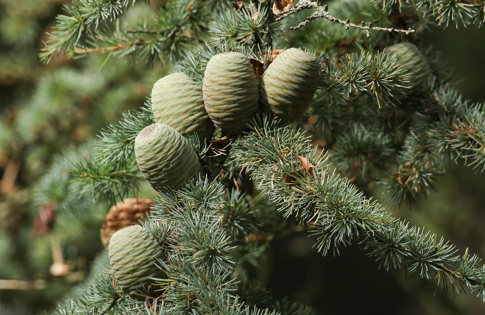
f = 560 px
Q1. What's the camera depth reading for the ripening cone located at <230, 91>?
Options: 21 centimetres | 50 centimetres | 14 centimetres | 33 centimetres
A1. 50 centimetres

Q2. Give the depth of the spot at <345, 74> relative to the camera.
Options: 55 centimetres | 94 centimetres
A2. 55 centimetres

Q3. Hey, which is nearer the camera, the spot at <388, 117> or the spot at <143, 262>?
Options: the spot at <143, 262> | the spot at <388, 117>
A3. the spot at <143, 262>

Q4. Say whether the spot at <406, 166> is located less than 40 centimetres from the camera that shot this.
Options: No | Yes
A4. No

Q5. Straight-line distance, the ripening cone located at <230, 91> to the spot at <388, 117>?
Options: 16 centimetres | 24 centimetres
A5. 24 centimetres

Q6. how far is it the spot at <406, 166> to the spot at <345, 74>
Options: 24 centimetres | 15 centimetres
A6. 15 centimetres

